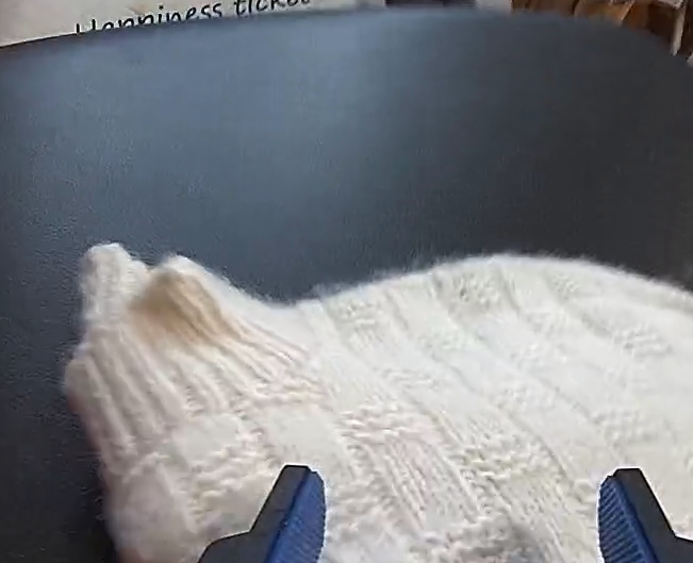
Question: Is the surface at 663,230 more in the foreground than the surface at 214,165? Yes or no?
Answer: no

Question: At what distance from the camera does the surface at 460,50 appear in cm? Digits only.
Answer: 45.3

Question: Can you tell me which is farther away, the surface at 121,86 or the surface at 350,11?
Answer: surface at 350,11

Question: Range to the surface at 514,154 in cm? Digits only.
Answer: 37.4

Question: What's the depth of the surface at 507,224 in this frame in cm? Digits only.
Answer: 32.5

